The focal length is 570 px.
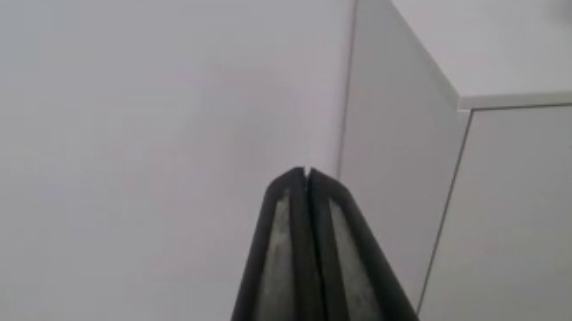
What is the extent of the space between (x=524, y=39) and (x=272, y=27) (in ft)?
0.742

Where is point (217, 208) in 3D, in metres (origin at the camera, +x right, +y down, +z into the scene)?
(-0.076, 0.053, 0.624)

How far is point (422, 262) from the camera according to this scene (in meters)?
0.374

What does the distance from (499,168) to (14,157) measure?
447 millimetres

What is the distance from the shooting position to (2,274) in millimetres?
641

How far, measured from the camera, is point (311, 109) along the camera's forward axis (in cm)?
56.5

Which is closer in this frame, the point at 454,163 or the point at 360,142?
the point at 454,163

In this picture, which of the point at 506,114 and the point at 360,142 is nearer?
the point at 506,114

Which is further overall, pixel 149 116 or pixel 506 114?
pixel 149 116

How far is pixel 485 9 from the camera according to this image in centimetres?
38.7

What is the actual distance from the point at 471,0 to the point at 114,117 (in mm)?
326

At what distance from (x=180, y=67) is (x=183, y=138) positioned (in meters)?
0.077

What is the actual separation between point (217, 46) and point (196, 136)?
0.319ft

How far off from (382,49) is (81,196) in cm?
34.6

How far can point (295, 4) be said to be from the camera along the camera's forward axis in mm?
502

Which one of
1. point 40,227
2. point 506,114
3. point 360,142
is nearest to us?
point 506,114

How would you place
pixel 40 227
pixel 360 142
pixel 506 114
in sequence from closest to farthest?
pixel 506 114, pixel 360 142, pixel 40 227

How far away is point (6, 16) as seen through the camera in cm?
47.2

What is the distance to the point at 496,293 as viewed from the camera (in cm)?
39.5

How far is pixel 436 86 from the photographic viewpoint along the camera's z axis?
0.330m

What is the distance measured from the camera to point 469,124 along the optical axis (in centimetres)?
30.1

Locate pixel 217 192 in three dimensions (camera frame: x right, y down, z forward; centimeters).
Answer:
(-7.4, 3.5, 61.0)

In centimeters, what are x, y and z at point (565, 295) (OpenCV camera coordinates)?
(20.2, 9.8, 41.3)
